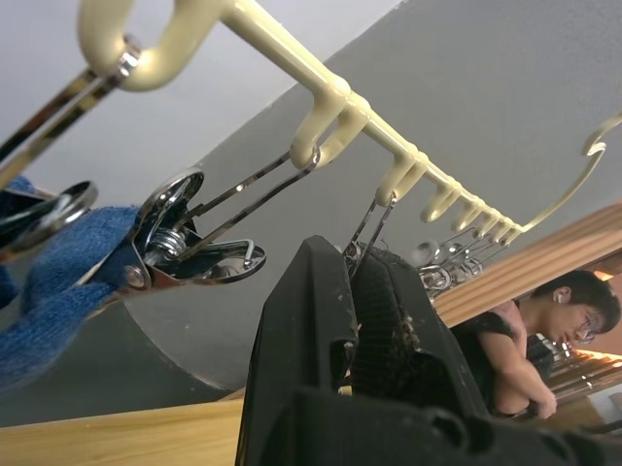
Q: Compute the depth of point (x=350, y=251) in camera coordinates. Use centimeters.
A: 10.0 cm.
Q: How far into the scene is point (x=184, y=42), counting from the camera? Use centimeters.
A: 10.0 cm.
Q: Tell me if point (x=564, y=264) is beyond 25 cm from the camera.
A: Yep.
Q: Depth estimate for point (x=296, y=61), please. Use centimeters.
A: 8.7 cm.
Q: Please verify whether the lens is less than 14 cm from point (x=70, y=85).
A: Yep.
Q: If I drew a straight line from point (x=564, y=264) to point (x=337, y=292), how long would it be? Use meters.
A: 0.435 m.
